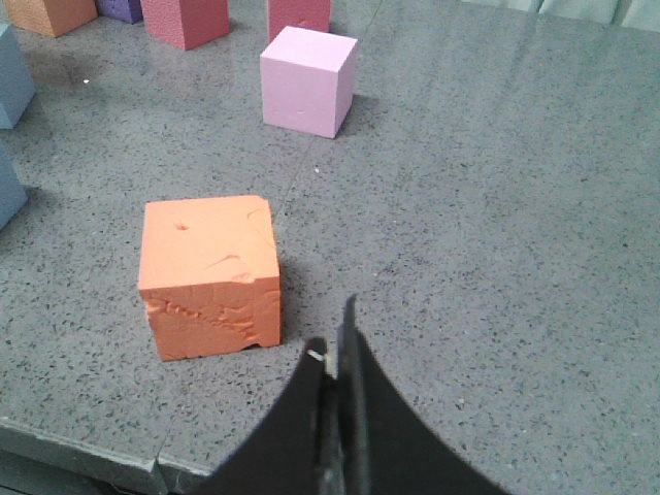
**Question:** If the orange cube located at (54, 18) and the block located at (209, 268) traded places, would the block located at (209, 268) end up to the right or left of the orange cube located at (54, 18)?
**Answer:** Left.

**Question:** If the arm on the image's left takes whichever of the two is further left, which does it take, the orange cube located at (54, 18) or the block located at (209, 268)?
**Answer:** The orange cube.

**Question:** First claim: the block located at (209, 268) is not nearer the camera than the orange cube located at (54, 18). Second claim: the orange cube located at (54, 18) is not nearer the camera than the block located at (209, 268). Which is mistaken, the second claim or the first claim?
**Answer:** The first claim.

